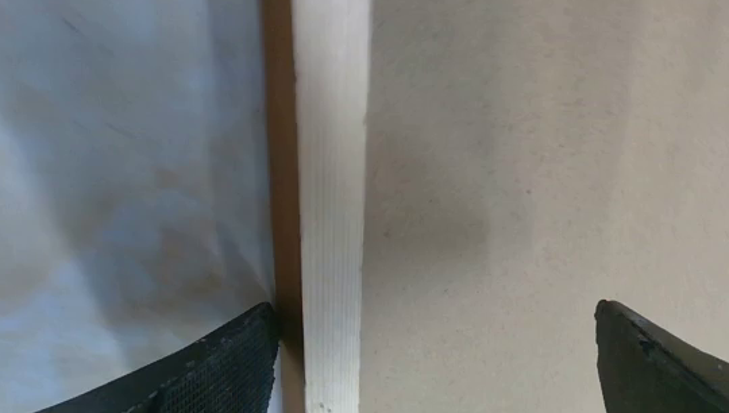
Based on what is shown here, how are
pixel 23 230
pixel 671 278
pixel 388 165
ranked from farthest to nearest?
pixel 671 278, pixel 388 165, pixel 23 230

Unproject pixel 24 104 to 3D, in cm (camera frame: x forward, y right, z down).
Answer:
(11.3, -6.0, -1.8)

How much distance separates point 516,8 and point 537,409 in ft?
0.503

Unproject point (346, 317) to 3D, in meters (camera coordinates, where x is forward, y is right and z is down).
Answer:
(0.154, -0.004, 0.029)

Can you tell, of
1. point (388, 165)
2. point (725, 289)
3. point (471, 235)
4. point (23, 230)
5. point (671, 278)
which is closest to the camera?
point (23, 230)

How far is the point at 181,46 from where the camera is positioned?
4.72 inches

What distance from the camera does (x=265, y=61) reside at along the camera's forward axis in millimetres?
127

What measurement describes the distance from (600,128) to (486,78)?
0.049 m

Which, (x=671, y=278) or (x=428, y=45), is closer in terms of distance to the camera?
(x=428, y=45)

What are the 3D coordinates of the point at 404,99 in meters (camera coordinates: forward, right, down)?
(0.142, 0.010, -0.026)

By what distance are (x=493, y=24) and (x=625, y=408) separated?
95 millimetres

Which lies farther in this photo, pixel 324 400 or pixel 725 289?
pixel 725 289

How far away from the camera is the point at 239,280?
14.7 centimetres

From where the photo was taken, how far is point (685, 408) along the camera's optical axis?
8.8 centimetres

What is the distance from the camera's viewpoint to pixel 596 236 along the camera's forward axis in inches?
7.65

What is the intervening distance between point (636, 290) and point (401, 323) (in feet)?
0.355

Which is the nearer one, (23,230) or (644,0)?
(23,230)

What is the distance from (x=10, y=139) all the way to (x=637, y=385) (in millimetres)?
128

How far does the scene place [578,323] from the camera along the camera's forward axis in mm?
209

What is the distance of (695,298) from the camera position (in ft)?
0.795

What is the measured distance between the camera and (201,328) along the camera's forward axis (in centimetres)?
14.7

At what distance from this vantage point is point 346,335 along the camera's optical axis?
6.13 inches
